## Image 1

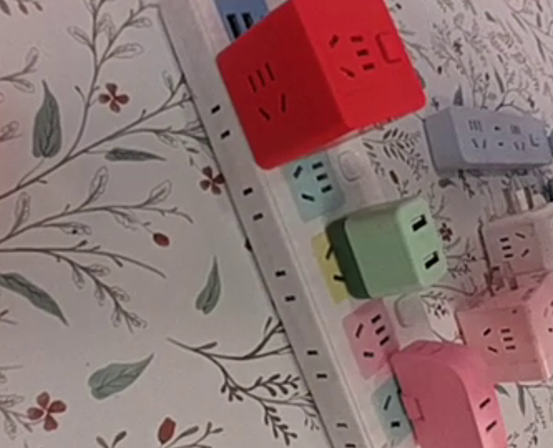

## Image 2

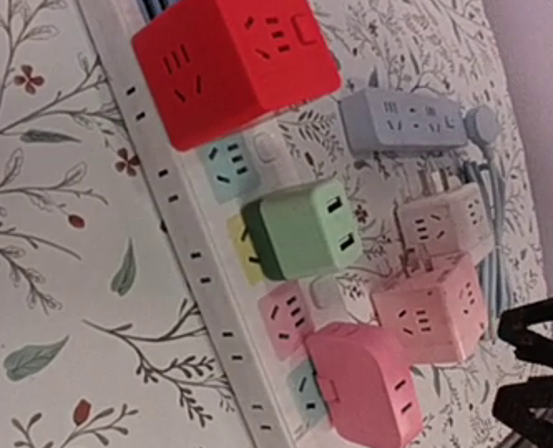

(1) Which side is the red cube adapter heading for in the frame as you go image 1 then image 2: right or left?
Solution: left
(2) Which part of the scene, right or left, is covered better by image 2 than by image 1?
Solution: right
